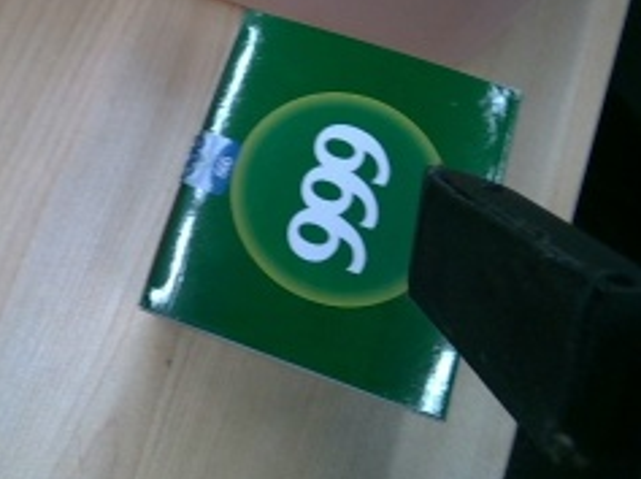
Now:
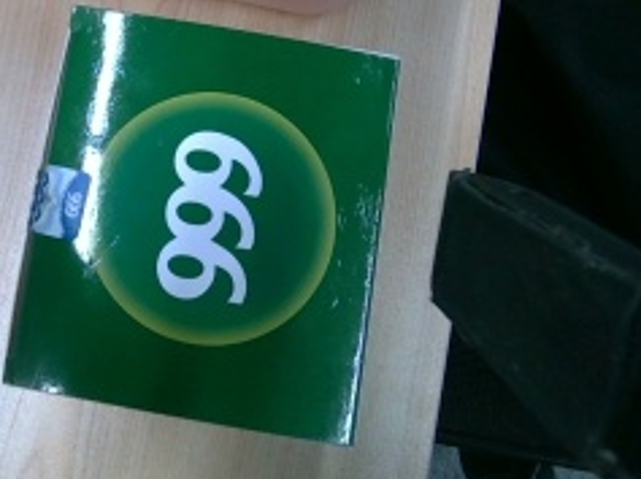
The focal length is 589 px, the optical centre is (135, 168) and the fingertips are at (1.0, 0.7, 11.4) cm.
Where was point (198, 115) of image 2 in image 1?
[340, 110]
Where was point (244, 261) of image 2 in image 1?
[365, 237]
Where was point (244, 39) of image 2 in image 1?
[388, 56]
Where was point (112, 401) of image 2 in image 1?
[229, 337]
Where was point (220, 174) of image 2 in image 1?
[353, 162]
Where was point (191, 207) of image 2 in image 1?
[325, 185]
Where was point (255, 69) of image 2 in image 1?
[394, 81]
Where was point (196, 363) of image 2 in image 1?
[310, 318]
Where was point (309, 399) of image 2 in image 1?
[409, 368]
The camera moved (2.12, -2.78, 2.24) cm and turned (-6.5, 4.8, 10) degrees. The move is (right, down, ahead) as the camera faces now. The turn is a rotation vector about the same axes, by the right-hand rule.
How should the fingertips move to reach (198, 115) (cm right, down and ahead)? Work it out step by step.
Match in image 1: (340, 110)
Lens distortion: small
Without the rotation = (340, 110) rotated by (6.5, -4.8, -10) degrees = (271, 13)
Parallax in y = 13 − 115 = -102 px
Pixels from centre = 13 − 168 = -155 px
Depth = (focal length × move down − pixels from centre × move ahead) ÷ parallax = (589 × (-2.78) − (-155) × 2.24) ÷ (-102) = (-1637.42 − (-347.2)) ÷ (-102) = -1290.22 ÷ (-102) = 12.6 cm
Right of the camera = (x − centre x) × depth ÷ focal length = (198 − 135) × 12.6 ÷ 589 = 1.3 cm
Down from the camera = (y − centre y) × depth ÷ focal length = (115 − 168) × 12.6 ÷ 589 = -1.1 cm
From the fingertips = (right, down, depth) − fingertips = (1.3, -1.1, 12.6) − (1.0, 0.7, 11.4) = (0.3, -1.8, 1.2) cm
Is that point where the fingertips would close? no
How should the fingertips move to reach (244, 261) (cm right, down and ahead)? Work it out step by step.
Match in image 1: (365, 237)
Lens distortion: small
Without the rotation = (365, 237) rotated by (6.5, -4.8, -10) degrees = (312, 134)
Parallax in y = 134 − 261 = -127 px
Pixels from centre = 134 − 168 = -34 px
Depth = (focal length × move down − pixels from centre × move ahead) ÷ parallax = (589 × (-2.78) − (-34) × 2.24) ÷ (-127) = (-1637.42 − (-76.16)) ÷ (-127) = -1561.26 ÷ (-127) = 12.3 cm
Right of the camera = (x − centre x) × depth ÷ focal length = (244 − 135) × 12.3 ÷ 589 = 2.3 cm
Down from the camera = (y − centre y) × depth ÷ focal length = (261 − 168) × 12.3 ÷ 589 = 1.9 cm
From the fingertips = (right, down, depth) − fingertips = (2.3, 1.9, 12.3) − (1.0, 0.7, 11.4) = (1.3, 1.2, 0.9) cm
Is that point where the fingertips would close? maybe
